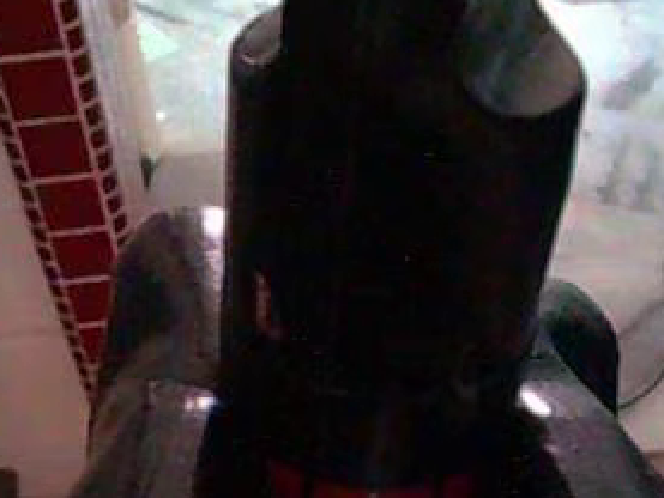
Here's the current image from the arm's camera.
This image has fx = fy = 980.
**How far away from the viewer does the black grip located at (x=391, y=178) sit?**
Around 0.060m

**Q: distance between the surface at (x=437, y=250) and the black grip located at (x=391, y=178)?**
Around 0.005m

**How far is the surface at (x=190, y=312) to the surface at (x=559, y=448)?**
Around 0.034m

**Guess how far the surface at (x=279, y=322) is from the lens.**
Around 0.068m

